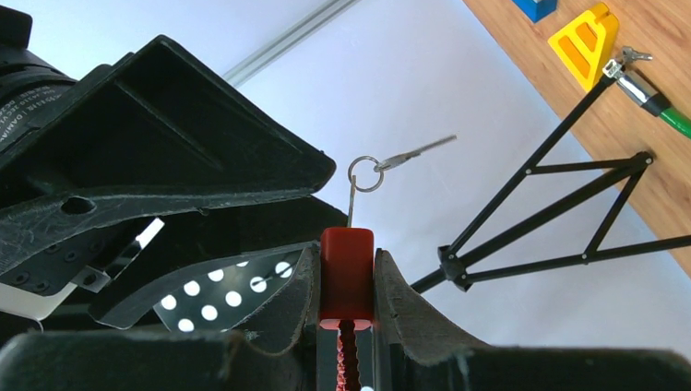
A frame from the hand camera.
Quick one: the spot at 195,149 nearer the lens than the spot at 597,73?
Yes.
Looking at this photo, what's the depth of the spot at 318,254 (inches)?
Around 5.1 inches.
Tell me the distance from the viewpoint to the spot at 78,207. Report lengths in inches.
Around 4.9 inches.
